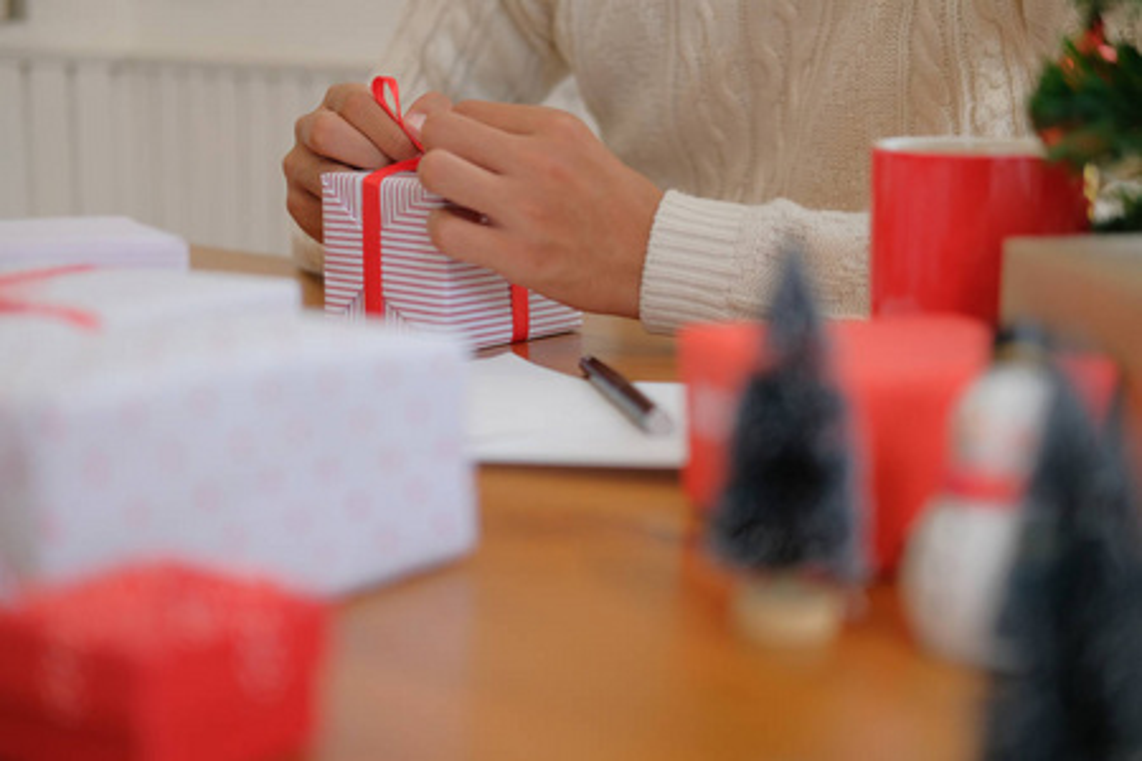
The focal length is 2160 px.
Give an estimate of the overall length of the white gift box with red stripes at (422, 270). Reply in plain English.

I'd say 14.1 cm.

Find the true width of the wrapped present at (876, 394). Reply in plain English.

roughly 9.1 cm

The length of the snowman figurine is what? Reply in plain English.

I'd say 10.5 cm.

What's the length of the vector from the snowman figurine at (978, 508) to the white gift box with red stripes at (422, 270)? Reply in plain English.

Just about 46.2 cm.

